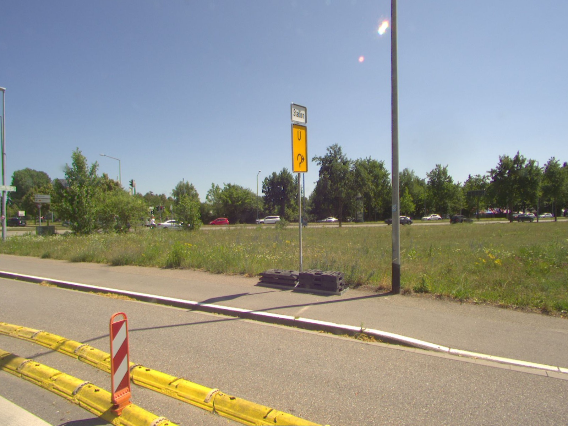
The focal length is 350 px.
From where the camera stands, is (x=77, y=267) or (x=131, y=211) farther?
(x=131, y=211)

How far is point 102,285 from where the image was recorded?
7.69m

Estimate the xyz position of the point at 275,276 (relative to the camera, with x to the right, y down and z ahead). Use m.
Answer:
(-0.17, 1.26, 7.16)

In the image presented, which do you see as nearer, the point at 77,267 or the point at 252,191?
the point at 77,267

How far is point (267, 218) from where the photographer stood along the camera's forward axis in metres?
63.1

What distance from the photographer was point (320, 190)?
4575 centimetres

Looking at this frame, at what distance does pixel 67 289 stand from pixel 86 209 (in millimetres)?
18419

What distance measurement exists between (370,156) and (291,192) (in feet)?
61.8

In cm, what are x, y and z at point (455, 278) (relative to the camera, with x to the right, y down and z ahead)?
(362, 133, 740)

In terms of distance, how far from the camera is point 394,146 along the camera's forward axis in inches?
254

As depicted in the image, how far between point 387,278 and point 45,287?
7.71 meters

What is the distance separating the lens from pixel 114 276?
8.66m

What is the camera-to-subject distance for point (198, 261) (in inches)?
390

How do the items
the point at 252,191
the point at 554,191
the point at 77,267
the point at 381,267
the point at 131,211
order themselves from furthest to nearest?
the point at 252,191 > the point at 554,191 > the point at 131,211 > the point at 77,267 > the point at 381,267

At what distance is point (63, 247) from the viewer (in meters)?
13.8

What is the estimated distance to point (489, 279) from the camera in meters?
7.10

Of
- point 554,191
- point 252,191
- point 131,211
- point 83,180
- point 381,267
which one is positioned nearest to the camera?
point 381,267

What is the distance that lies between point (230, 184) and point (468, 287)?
62458 millimetres

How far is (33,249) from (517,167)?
63.3 metres

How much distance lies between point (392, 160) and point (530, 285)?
3.36m

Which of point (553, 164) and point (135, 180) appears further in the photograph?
point (553, 164)

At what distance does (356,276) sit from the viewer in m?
7.05

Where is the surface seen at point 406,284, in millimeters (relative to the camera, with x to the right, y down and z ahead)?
(2369, 1323, 6753)
